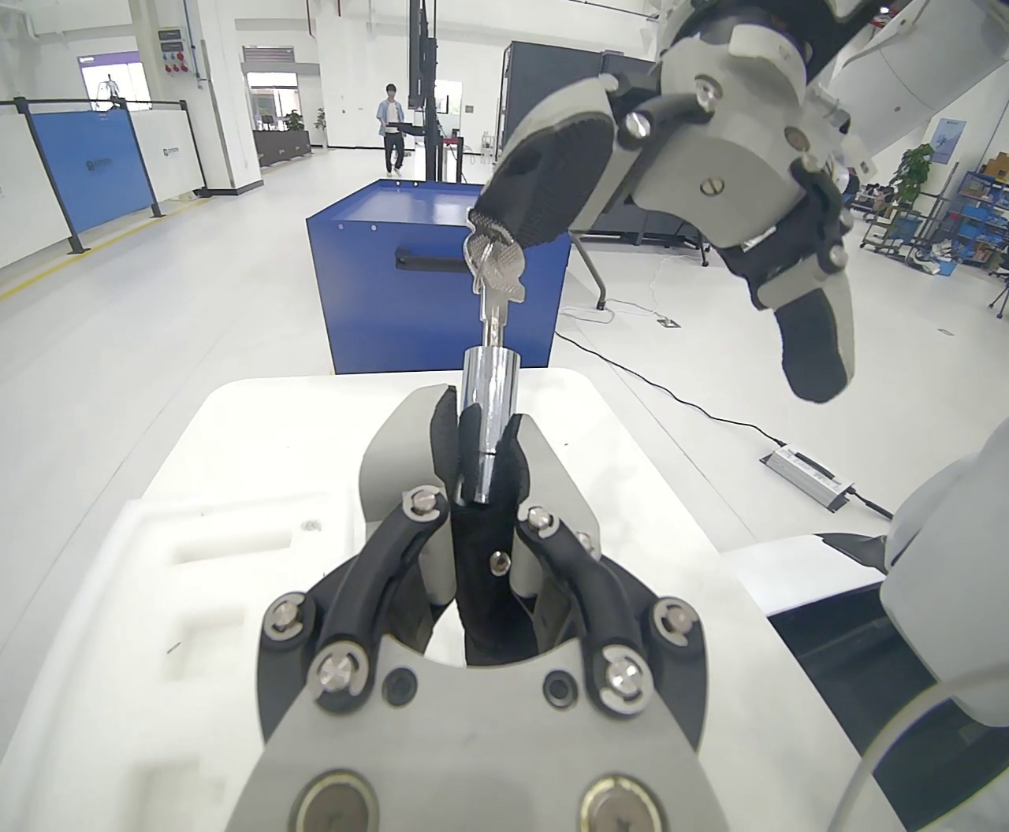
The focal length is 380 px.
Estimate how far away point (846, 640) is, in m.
0.584
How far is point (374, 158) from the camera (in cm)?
594.3
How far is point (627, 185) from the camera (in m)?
0.143
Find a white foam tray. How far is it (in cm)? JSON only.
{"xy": [158, 551], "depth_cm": 30.9}
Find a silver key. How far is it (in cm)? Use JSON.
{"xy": [497, 276], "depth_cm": 13.2}
